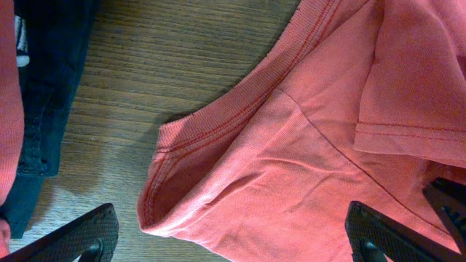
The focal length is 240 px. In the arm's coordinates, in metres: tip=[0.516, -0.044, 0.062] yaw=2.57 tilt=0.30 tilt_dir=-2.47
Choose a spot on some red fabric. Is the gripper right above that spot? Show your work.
Red fabric: pixel (12, 117)
Spot straight below the gripper: (223, 169)
Error right in the picture ≈ -0.094 m
Error up in the picture ≈ 0.037 m
Picture right, in the arm's axes = (cos(yaw), sin(yaw)) = (cos(2.57), sin(2.57)) = (-0.841, 0.541)
Picture up, in the arm's axes = (-sin(yaw), cos(yaw)) = (-0.541, -0.841)
Move = error right * picture right + error up * picture up = -0.094 * (-0.841, 0.541) + 0.037 * (-0.541, -0.841) = (0.059, -0.082) m
New position = tip + move = (0.516, -0.044) + (0.059, -0.082) = (0.575, -0.126) m
Length of the move = sqrt(0.059^2 + (-0.082)^2) = 0.101 m
Lined up (within 0.02 m)? 0.101 >= 0.02, so no
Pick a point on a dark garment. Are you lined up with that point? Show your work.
Dark garment: pixel (59, 18)
Spot straight below the gripper: (223, 169)
Error right in the picture ≈ -0.080 m
Error up in the picture ≈ 0.082 m
Picture right, in the arm's axes = (cos(yaw), sin(yaw)) = (cos(2.57), sin(2.57)) = (-0.841, 0.541)
Picture up, in the arm's axes = (-sin(yaw), cos(yaw)) = (-0.541, -0.841)
Move = error right * picture right + error up * picture up = -0.080 * (-0.841, 0.541) + 0.082 * (-0.541, -0.841) = (0.023, -0.112) m
New position = tip + move = (0.516, -0.044) + (0.023, -0.112) = (0.539, -0.156) m
Length of the move = sqrt(0.023^2 + (-0.112)^2) = 0.114 m
Lined up (within 0.02 m)? 0.114 >= 0.02, so no
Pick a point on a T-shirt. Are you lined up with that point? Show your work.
T-shirt: pixel (333, 131)
Spot straight below the gripper: (223, 169)
Error right in the picture ≈ 0.077 m
Error up in the picture ≈ 0.023 m
Picture right, in the arm's axes = (cos(yaw), sin(yaw)) = (cos(2.57), sin(2.57)) = (-0.841, 0.541)
Picture up, in the arm's axes = (-sin(yaw), cos(yaw)) = (-0.541, -0.841)
Move = error right * picture right + error up * picture up = 0.077 * (-0.841, 0.541) + 0.023 * (-0.541, -0.841) = (-0.077, 0.022) m
New position = tip + move = (0.516, -0.044) + (-0.077, 0.022) = (0.439, -0.022) m
Length of the move = sqrt((-0.077)^2 + 0.022^2) = 0.080 m
Lined up (within 0.02 m)? 0.080 >= 0.02, so no
